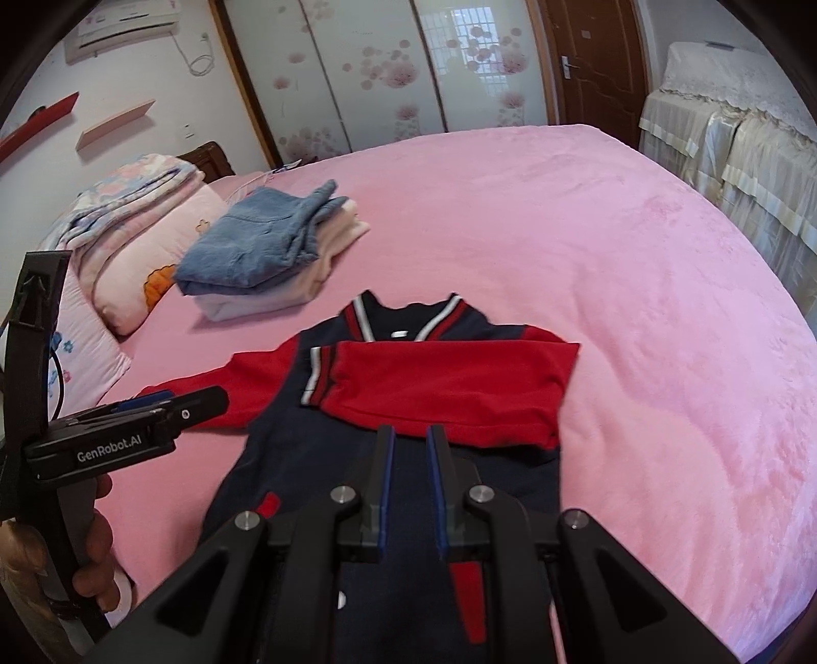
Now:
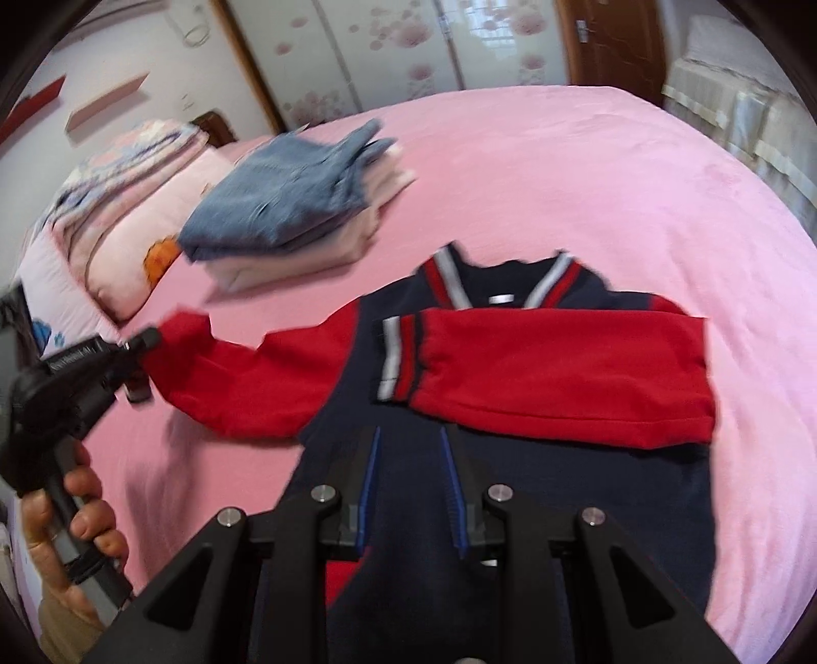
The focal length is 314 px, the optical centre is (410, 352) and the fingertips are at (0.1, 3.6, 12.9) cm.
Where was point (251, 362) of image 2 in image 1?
[220, 375]
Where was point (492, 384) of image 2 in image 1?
[376, 396]
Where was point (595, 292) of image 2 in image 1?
[473, 326]
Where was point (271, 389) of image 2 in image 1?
[233, 395]
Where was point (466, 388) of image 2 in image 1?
[359, 398]
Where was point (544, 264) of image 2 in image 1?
[440, 305]
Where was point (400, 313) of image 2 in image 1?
[323, 344]
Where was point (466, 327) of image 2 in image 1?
[364, 355]
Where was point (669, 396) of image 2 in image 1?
[505, 407]
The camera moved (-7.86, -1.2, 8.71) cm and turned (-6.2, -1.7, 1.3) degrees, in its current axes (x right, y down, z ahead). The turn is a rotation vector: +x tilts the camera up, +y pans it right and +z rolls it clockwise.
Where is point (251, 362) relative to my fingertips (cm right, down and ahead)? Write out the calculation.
Same point in image 1: (220, 375)
Lens distortion: too large to triangulate
Depth by eye ≈ 28.6 cm
Right of the camera ≈ -16.0 cm
Down from the camera ≈ 1.1 cm
Offset = (right, down, depth) − fingertips = (-16.0, 1.1, 28.6) − (0.1, 3.6, 12.9) = (-16.1, -2.5, 15.7) cm
Between the fingers? no
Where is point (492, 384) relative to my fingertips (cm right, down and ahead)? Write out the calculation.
Same point in image 1: (376, 396)
Lens distortion: small
With the camera's turn undone = (376, 396) rotated by (6.2, 1.7, -1.3) degrees = (386, 362)
Parallax in x = 386 − 492 = -106 px
Pixels from centre = 386 − 410 = -24 px
Depth = (focal length × move right − pixels from centre × move ahead) ÷ parallax = (314 × (-7.86) − (-24) × 8.71) ÷ (-106) = (-2468.04 − (-209.04)) ÷ (-106) = -2259 ÷ (-106) = 21.3 cm
Right of the camera ≈ 5.7 cm
Down from the camera ≈ 2.3 cm
Offset = (right, down, depth) − fingertips = (5.7, 2.3, 21.3) − (0.1, 3.6, 12.9) = (5.6, -1.3, 8.4) cm
Between the fingers? no
